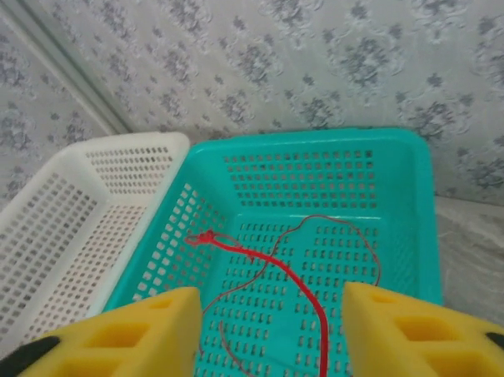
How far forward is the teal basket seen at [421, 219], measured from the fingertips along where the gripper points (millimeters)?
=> Approx. 134 millimeters.
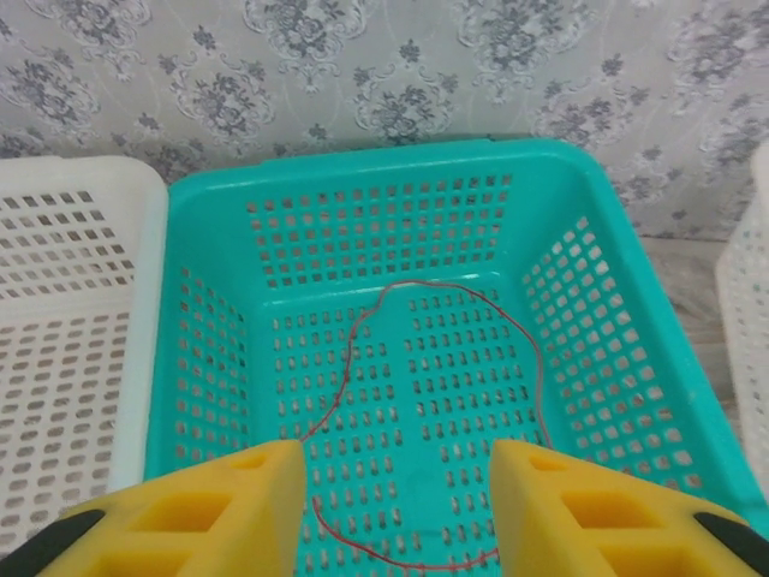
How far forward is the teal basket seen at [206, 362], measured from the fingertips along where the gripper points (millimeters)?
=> Approx. 144 millimeters.
